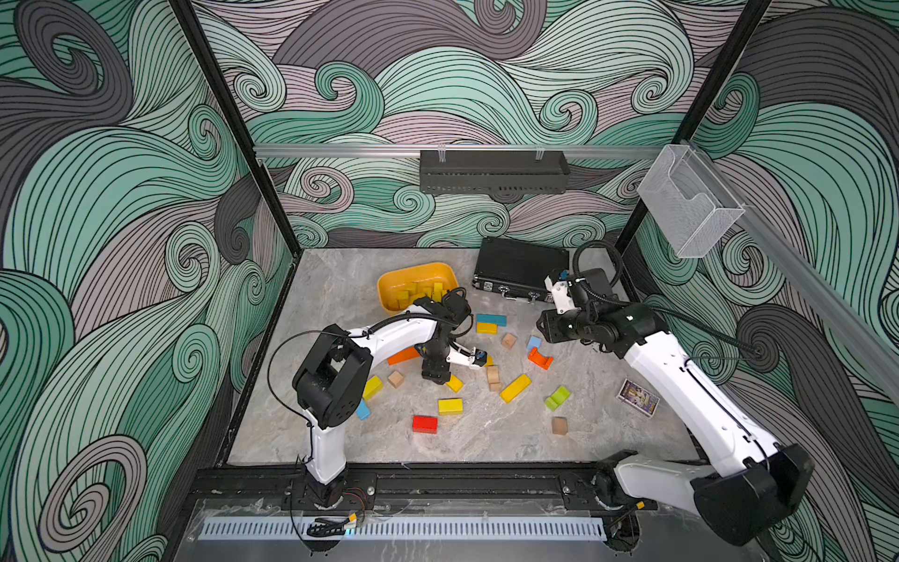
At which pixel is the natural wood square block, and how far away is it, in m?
(509, 340), 0.973 m
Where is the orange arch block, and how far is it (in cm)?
(534, 356), 95.3 cm
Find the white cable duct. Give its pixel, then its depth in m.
(561, 528), 0.714 m
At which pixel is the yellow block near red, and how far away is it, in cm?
(452, 407), 84.6 cm
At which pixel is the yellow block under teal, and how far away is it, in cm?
(482, 329), 101.7 cm
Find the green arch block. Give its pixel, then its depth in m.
(561, 395), 0.868 m
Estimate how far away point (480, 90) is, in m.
0.86
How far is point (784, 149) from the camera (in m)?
0.68
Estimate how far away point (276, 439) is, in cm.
82.4
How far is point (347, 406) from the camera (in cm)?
50.7
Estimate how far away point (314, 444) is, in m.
0.56
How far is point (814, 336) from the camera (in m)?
0.62
